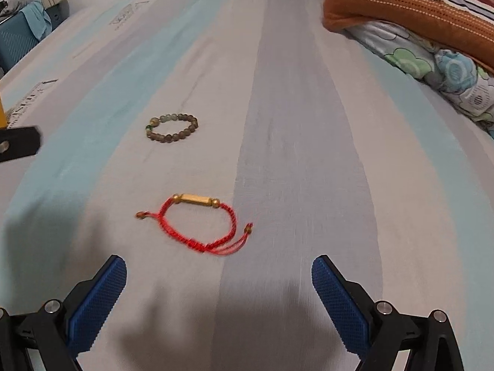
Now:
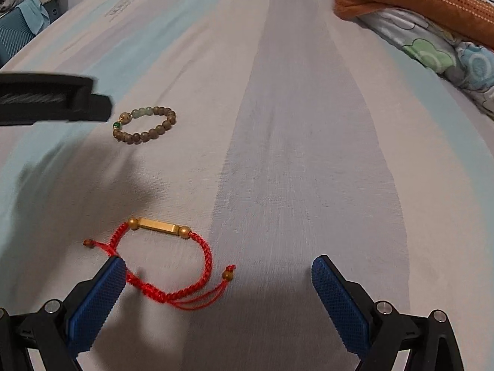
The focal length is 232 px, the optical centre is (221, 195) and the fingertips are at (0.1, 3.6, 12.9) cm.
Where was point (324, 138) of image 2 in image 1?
[312, 138]
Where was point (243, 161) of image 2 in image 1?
[252, 154]
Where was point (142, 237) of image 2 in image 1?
[184, 208]
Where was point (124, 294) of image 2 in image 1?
[172, 249]
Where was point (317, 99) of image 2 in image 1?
[306, 107]
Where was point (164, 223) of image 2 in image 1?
[201, 197]
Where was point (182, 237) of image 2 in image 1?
[214, 206]
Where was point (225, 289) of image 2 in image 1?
[247, 239]
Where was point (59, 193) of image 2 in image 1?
[105, 180]
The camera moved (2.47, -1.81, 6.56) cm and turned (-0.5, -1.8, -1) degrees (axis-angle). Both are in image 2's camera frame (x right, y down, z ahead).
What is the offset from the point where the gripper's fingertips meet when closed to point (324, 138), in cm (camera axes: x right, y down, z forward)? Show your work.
In image 1: (312, 138)
Lens distortion: too large to triangulate
Estimated depth: about 18.9 cm
Right of the camera: about 9.2 cm
Down from the camera: about -5.1 cm
Offset = (right, down, depth) - fingertips = (9.2, -5.1, 18.9) - (0.1, 3.6, 12.9) = (9.1, -8.7, 6.0) cm
Is that point where the fingertips would close? no
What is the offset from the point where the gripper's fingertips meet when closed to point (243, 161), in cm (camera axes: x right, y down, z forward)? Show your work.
In image 1: (252, 154)
Lens distortion: small
With the camera's turn undone = (252, 154) rotated by (0.5, 1.8, 1) degrees = (260, 152)
Disparity in x = 260 - 243 = 17 px
Pixels from centre = 260 - 221 = 39 px
Depth = (focal length * move right - pixels from centre * move ahead) / disparity = (232 * 2.47 - 39 * 6.56) / 17 = (573.04 - 255.84) / 17 = 317.2 / 17 = 18.7 cm
Right of the camera = (x - centre x) * depth / focal length = (243 - 221) * 18.7 / 232 = 1.8 cm
Down from the camera = (y - centre y) * depth / focal length = (161 - 195) * 18.7 / 232 = -2.7 cm
Offset = (right, down, depth) - fingertips = (1.8, -2.7, 18.7) - (0.1, 3.6, 12.9) = (1.7, -6.3, 5.8) cm
Is that point where the fingertips would close? no
